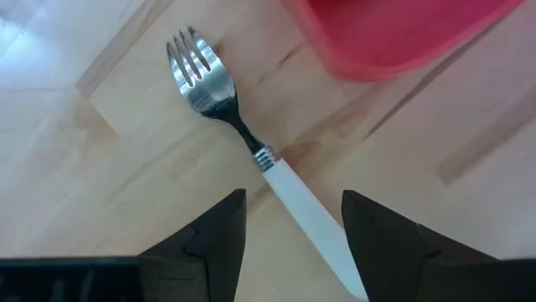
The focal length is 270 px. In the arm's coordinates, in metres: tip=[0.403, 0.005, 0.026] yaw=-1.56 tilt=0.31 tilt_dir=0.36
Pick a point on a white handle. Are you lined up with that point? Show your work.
White handle: at (303, 206)
Spot straight below the gripper: (296, 190)
Offset right in the picture ≈ 0.004 m
Offset up in the picture ≈ -0.009 m
Picture right, in the arm's axes = (cos(yaw), sin(yaw)) = (cos(-1.56), sin(-1.56)) = (0.011, -1.000)
Picture up, in the arm's axes = (-sin(yaw), cos(yaw)) = (1.000, 0.011)
Move = offset right × picture right + offset up × picture up = 0.004 × (0.011, -1.000) + (-0.009) × (1.000, 0.011) = (-0.009, -0.004) m
Target = tip + move = (0.403, 0.005) + (-0.009, -0.004) = (0.394, 0.001) m
Distance to move = √((-0.009)² + (-0.004)²) = 0.010 m
Lined up (within 0.02 m)? 0.010 < 0.02, so yes
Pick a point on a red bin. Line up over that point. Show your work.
Red bin: at (402, 33)
Spot straight below the gripper: (296, 190)
Offset right in the picture ≈ 0.050 m
Offset up in the picture ≈ 0.073 m
Picture right, in the arm's axes = (cos(yaw), sin(yaw)) = (cos(-1.56), sin(-1.56)) = (0.011, -1.000)
Picture up, in the arm's axes = (-sin(yaw), cos(yaw)) = (1.000, 0.011)
Move = offset right × picture right + offset up × picture up = 0.050 × (0.011, -1.000) + 0.073 × (1.000, 0.011) = (0.074, -0.049) m
Target = tip + move = (0.403, 0.005) + (0.074, -0.049) = (0.477, -0.044) m
Distance to move = √(0.074² + (-0.049)²) = 0.089 m
Lined up before the move (within 0.02 m)? 0.089 ≥ 0.02, so no
